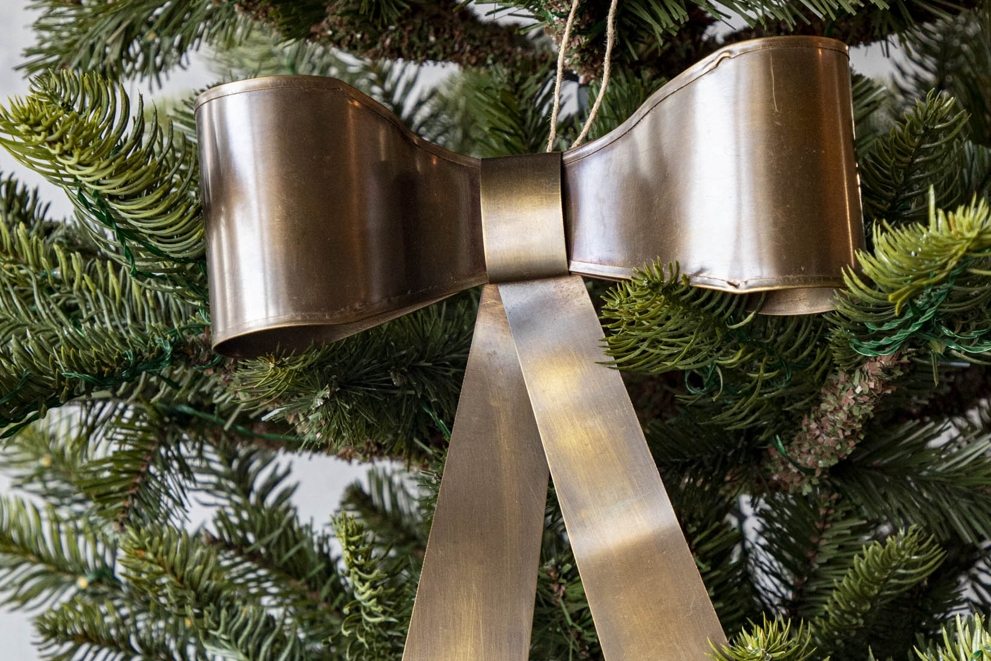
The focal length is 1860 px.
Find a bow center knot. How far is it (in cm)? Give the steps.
Location: (523, 216)
Edge pixels: (520, 155), (524, 279)
Apparent size = sqrt((524 - 520)**2 + (279 - 155)**2) = 124 px
Actual size ~ 3.4 cm
Depth = focal length * actual size / apparent size = 1860 * 3.4 / 124 = 51.0 cm
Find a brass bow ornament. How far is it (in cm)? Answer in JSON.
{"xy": [574, 416], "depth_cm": 52.3}
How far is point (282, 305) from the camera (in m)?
0.496
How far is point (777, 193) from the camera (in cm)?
48.5
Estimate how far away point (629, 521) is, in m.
0.518
